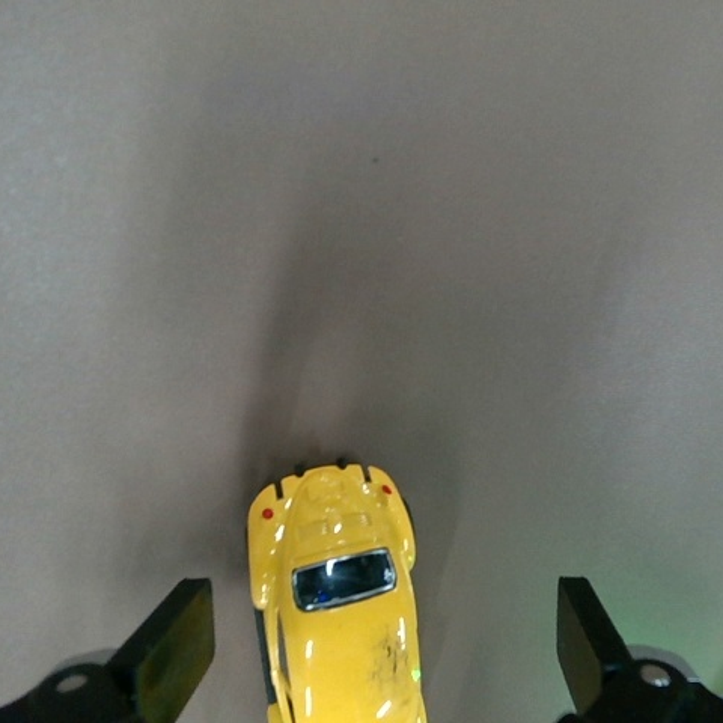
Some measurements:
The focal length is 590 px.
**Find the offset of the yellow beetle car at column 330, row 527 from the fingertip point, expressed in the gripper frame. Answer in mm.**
14 millimeters left, 21 millimeters up and 9 millimeters back from the fingertips.

